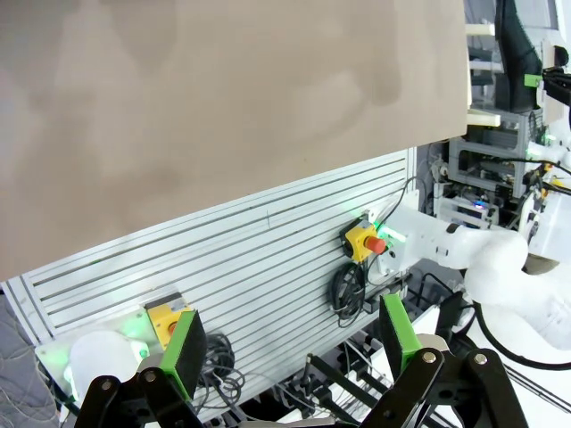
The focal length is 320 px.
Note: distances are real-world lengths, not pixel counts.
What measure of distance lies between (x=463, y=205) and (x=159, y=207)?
269.8 centimetres

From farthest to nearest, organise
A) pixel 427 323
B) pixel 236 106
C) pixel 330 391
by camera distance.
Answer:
pixel 427 323 → pixel 330 391 → pixel 236 106

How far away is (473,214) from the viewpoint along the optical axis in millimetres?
2478

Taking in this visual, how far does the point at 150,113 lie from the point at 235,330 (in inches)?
20.57

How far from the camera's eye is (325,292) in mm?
850

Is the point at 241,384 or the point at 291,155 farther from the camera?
the point at 241,384

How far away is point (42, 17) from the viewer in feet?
0.739

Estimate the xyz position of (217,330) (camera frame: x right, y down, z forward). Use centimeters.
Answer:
(-15.6, 24.3, 67.4)

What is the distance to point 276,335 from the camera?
0.787 m

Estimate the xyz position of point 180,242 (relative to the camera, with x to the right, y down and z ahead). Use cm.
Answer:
(-19.5, 4.0, 56.6)

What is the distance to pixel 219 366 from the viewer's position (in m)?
0.664

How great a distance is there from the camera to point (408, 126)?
63.6 centimetres

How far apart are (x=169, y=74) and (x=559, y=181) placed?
3314 mm

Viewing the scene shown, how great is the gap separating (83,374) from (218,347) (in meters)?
0.308

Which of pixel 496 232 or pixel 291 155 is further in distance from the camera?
pixel 496 232

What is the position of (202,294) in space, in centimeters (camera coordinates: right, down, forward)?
(-17.1, 15.0, 62.6)

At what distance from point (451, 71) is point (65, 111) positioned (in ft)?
2.684

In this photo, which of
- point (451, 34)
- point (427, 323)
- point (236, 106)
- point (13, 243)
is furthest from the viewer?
point (427, 323)

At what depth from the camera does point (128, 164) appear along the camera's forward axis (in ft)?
1.140

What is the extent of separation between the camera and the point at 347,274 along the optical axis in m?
0.851

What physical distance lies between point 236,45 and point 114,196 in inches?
9.69

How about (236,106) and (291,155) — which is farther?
(291,155)

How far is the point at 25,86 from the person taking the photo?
0.243 meters
